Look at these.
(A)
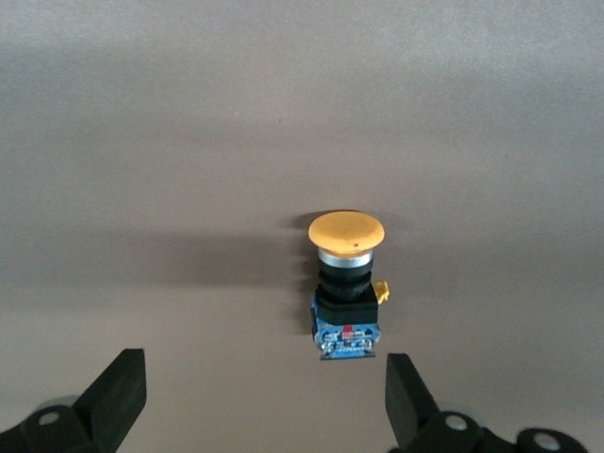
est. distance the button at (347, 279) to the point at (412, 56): 12 cm
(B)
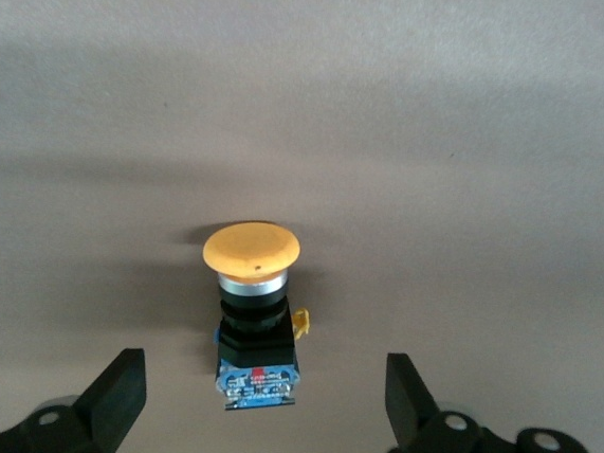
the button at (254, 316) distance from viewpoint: 17 cm
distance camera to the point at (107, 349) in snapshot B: 20 cm
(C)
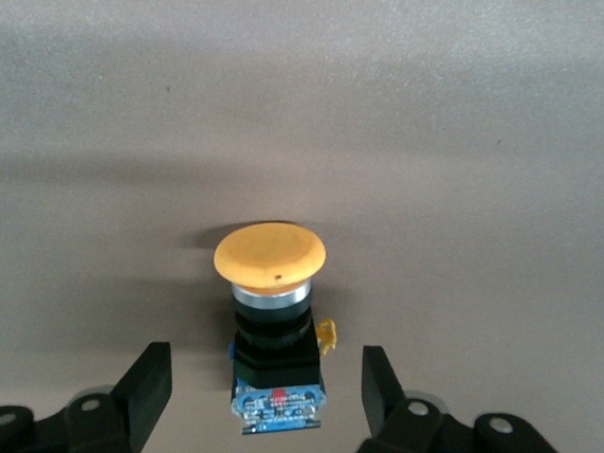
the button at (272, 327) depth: 14 cm
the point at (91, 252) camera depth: 16 cm
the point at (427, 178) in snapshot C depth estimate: 16 cm
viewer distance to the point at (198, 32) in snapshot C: 13 cm
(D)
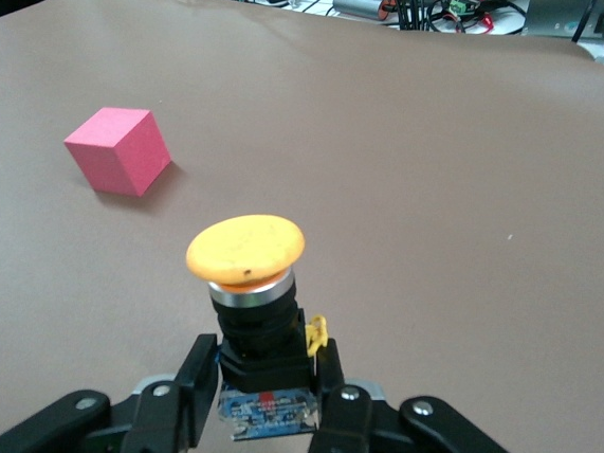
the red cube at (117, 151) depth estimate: 35 cm
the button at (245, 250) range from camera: 12 cm
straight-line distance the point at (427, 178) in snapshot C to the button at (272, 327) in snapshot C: 8 cm
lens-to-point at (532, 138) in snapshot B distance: 18 cm
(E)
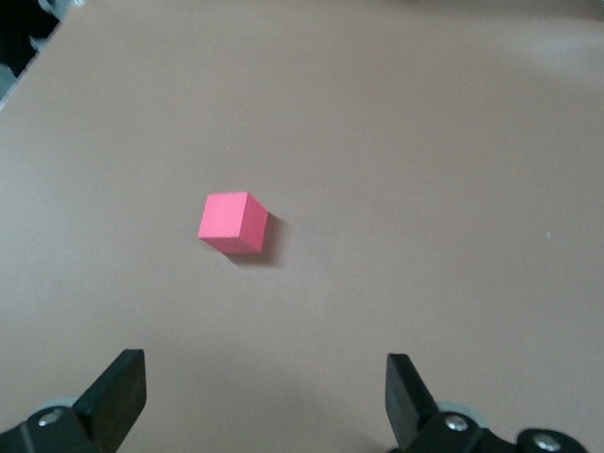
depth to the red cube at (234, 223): 48 cm
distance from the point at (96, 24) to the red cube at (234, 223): 76 cm
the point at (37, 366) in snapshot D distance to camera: 27 cm
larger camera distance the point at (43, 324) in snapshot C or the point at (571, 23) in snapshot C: the point at (43, 324) in snapshot C
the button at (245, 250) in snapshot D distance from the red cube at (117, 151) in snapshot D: 27 cm
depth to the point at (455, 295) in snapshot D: 27 cm
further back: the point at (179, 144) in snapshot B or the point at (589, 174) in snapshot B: the point at (589, 174) in snapshot B
